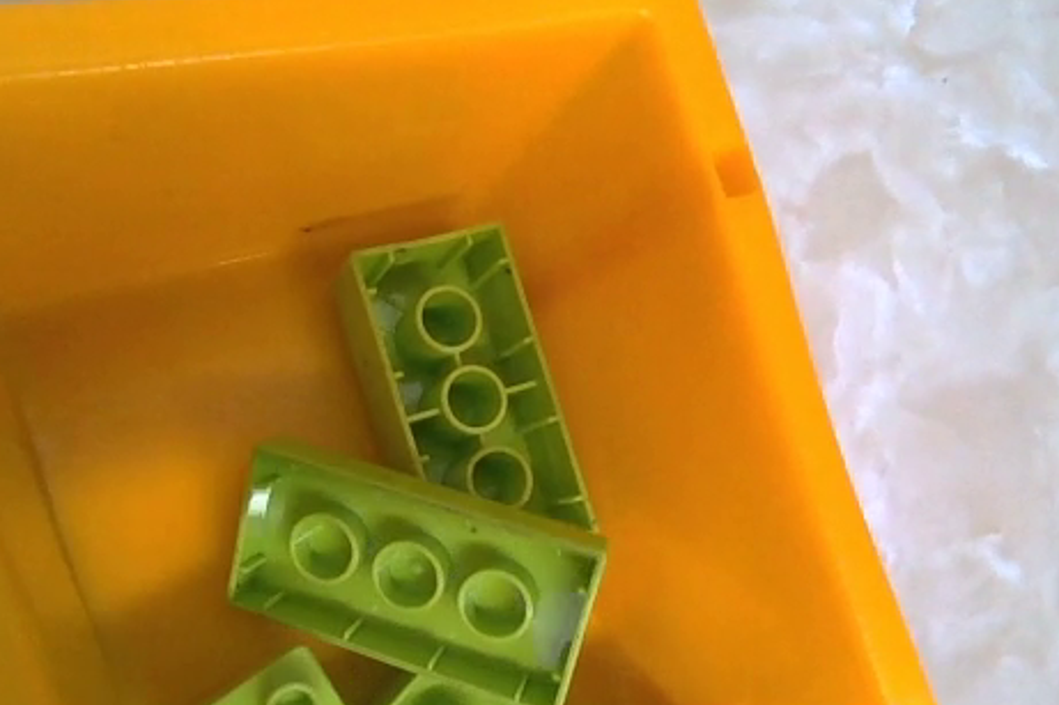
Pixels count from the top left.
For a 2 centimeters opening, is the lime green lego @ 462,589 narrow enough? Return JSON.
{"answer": false}

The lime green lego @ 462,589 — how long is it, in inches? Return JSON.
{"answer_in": 2.5}

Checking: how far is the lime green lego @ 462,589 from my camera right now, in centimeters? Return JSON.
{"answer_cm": 15.4}

